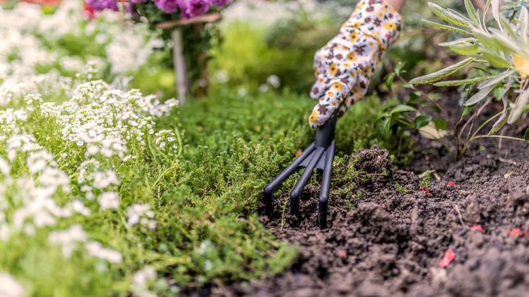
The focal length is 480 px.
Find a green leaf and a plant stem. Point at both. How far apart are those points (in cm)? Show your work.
Green leaf: pixel (441, 73), depth ≈ 65.5 cm
Plant stem: pixel (490, 136), depth ≈ 68.9 cm
Offset in the image plane ≈ 11.9 cm
Depth offset = 68.9 - 65.5 = 3.4 cm
Distance = sqrt(offset in the image plane^2 + depth offset^2) = sqrt(11.9^2 + 3.4^2) = 12.4 cm
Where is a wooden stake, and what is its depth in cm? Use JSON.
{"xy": [180, 66], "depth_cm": 99.7}
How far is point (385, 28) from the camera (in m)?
0.724
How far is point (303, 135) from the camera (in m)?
0.768
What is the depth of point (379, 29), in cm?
72.1
